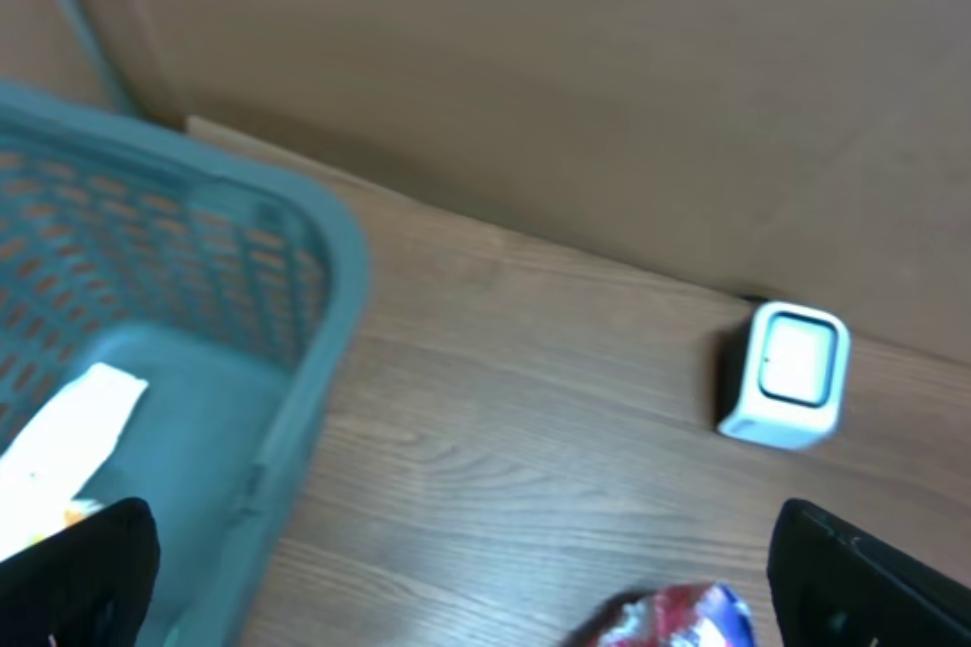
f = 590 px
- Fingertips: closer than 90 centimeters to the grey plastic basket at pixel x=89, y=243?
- yes
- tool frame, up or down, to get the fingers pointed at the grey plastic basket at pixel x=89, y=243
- down
